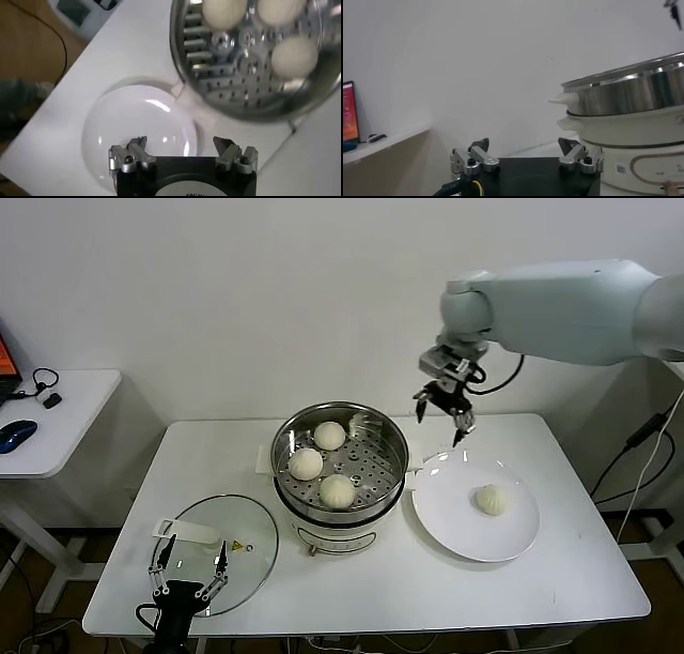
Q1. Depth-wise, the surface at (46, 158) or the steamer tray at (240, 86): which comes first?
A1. The steamer tray at (240, 86), it seems.

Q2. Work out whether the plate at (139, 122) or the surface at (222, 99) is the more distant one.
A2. The plate at (139, 122) is the farther one.

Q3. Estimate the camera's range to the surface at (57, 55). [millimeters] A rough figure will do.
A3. 1240 mm, roughly.

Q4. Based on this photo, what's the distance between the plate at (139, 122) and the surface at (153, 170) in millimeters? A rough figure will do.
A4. Somewhere around 348 mm.

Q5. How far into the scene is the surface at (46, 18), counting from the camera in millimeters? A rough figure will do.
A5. Looks like 1205 mm.

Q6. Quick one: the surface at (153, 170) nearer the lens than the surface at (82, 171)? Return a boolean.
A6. True

